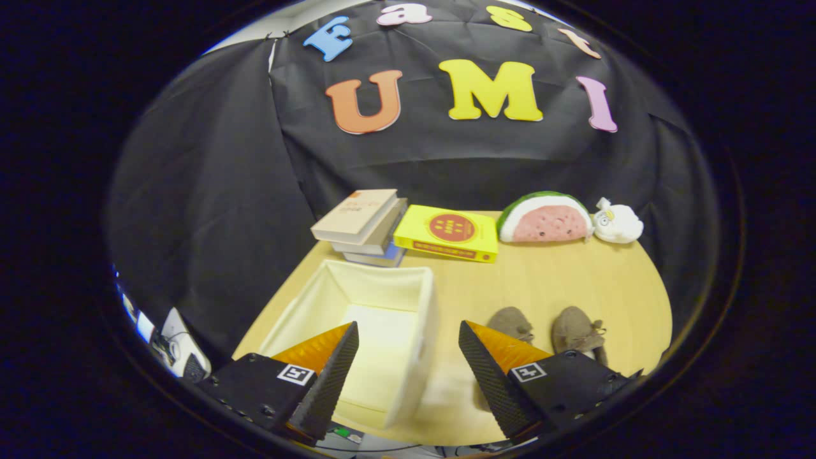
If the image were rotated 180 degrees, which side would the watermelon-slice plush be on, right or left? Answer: Left.
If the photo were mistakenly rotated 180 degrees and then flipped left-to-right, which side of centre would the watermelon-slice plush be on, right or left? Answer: Right.
